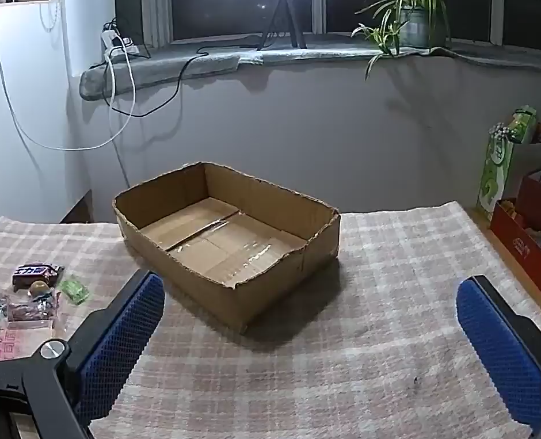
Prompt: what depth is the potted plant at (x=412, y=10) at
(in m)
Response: 0.632 m

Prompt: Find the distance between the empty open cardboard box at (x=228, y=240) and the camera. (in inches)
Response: 17.8 in

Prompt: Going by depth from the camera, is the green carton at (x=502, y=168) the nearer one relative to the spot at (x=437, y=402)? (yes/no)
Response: No

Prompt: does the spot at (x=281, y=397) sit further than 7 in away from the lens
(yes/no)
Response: Yes

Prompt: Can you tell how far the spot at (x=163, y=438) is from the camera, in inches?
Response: 9.0 in

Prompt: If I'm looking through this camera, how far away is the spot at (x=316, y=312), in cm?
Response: 34.4 cm

